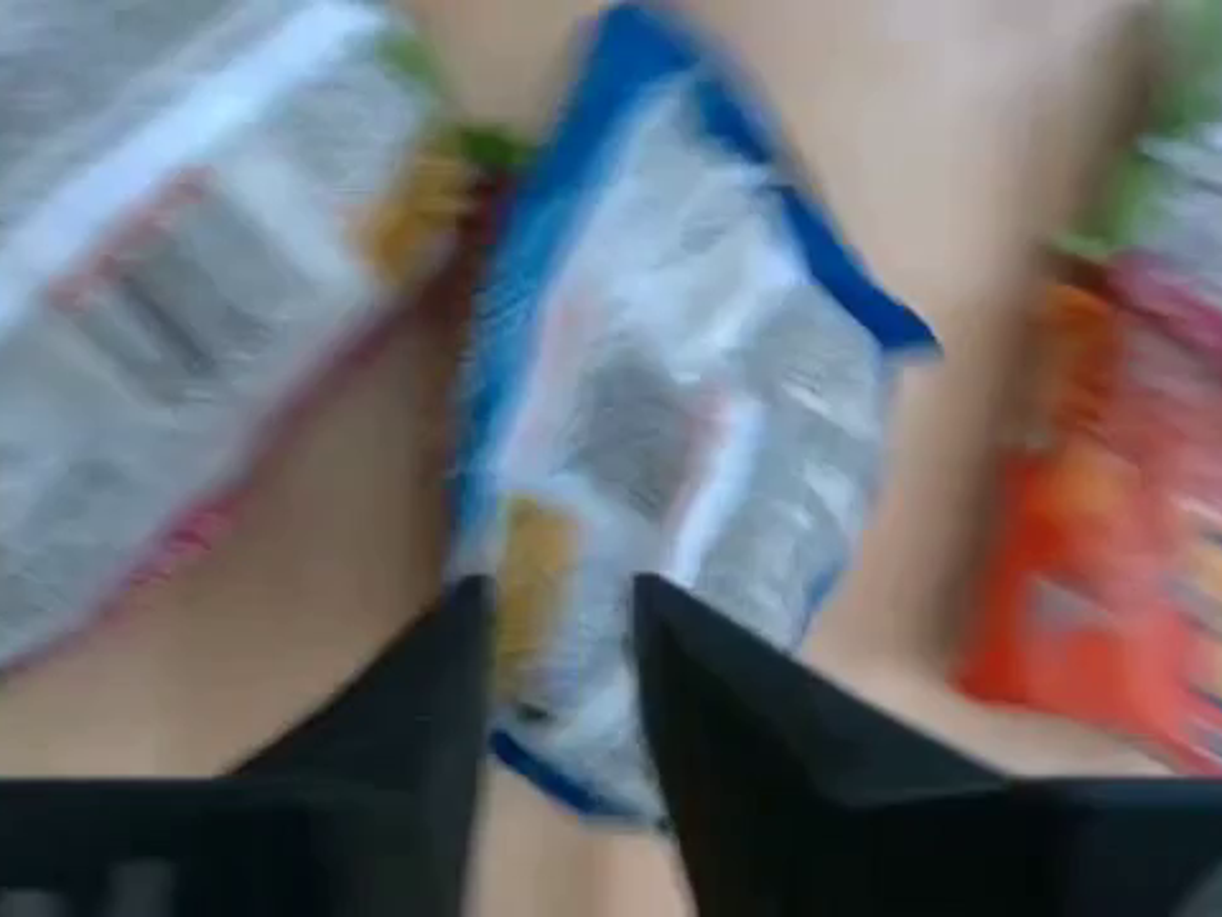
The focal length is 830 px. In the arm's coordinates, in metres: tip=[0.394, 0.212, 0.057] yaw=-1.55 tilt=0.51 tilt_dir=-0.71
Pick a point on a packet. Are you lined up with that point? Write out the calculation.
Packet: at (691, 334)
Where the gripper would land: (429, 554)
Offset right in the picture ≈ 0.032 m
Offset up in the picture ≈ 0.040 m
Picture right, in the arm's axes = (cos(yaw), sin(yaw)) = (cos(-1.55), sin(-1.55)) = (0.021, -1.000)
Picture up, in the arm's axes = (-sin(yaw), cos(yaw)) = (1.000, 0.021)
Move = offset right × picture right + offset up × picture up = 0.032 × (0.021, -1.000) + 0.040 × (1.000, 0.021) = (0.041, -0.031) m
Goal = tip + move = (0.394, 0.212) + (0.041, -0.031) = (0.435, 0.181) m
Distance to move = √(0.041² + (-0.031)²) = 0.051 m
Lined up (within 0.02 m)? 0.051 ≥ 0.02, so no
